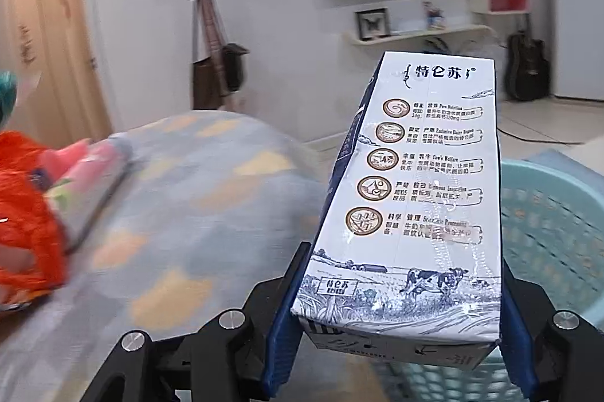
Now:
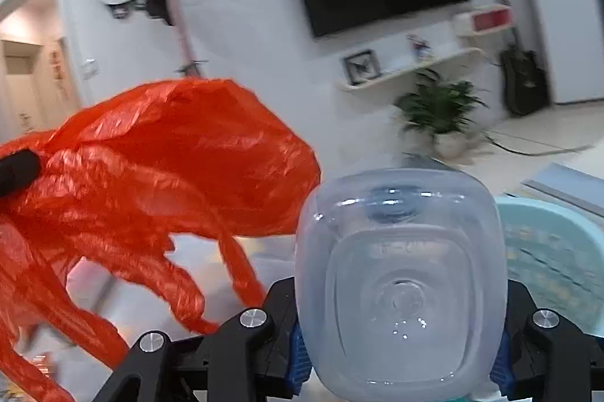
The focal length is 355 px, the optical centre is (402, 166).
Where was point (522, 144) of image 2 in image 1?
[516, 127]
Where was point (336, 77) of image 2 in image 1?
[346, 29]
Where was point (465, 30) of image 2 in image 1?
[480, 7]
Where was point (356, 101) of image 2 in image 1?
[361, 56]
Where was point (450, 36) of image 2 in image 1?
[464, 10]
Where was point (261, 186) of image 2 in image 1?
moved
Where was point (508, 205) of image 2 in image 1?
[526, 169]
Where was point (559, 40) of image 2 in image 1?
[569, 36]
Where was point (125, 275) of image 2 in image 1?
moved
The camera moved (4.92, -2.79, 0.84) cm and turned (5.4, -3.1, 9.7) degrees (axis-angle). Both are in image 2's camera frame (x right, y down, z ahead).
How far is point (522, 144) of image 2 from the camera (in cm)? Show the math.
Same point in image 1: (516, 127)
Lens distortion: small
With the camera's turn undone = (516, 127) rotated by (-5.4, 3.1, -9.7) degrees = (531, 140)
Shift in x = 531 − 522 = 9 px, too small to triangulate
Depth ≈ 202.3 cm
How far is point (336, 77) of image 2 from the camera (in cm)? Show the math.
Same point in image 1: (346, 29)
Lens distortion: too large to triangulate
Depth ≈ 187.4 cm
